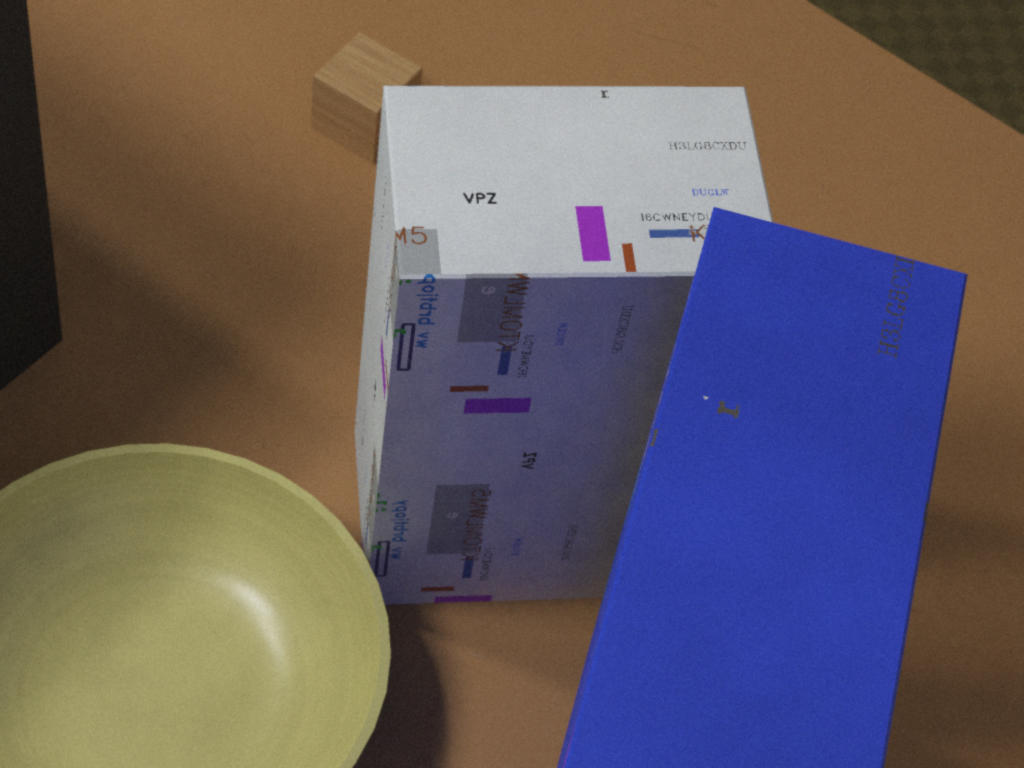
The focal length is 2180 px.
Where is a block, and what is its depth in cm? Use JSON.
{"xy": [358, 93], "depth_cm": 76.3}
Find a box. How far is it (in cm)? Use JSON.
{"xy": [528, 322], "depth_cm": 56.3}
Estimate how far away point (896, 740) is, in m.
0.671
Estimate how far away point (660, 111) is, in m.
0.583
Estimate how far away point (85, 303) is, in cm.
73.3
